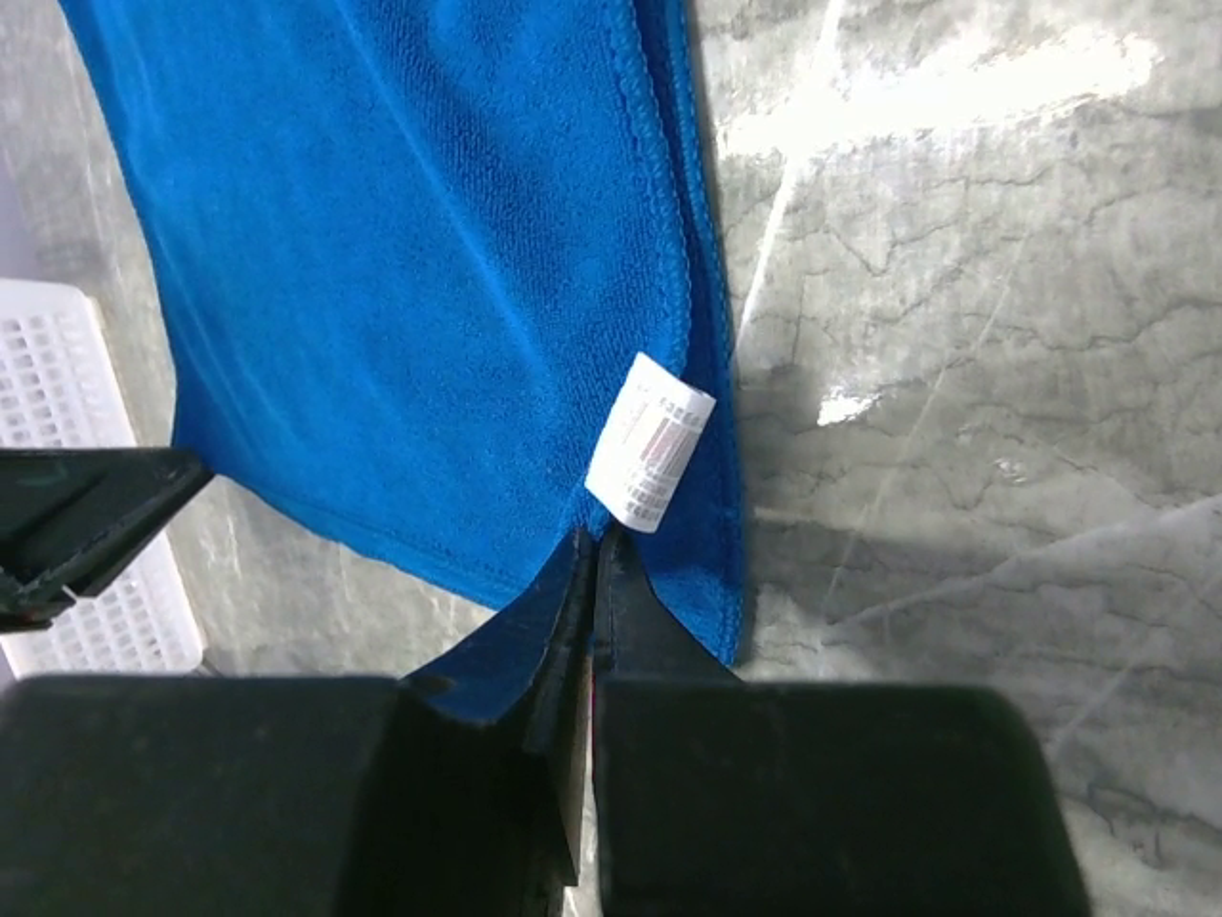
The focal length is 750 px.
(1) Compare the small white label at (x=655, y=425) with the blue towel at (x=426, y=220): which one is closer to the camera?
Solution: small white label
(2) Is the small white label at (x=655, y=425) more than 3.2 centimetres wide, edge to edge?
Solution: No
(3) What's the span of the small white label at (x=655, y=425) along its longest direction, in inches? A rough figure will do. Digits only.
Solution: 1
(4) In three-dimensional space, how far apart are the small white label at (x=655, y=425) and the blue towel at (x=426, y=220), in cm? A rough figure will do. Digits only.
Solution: 9
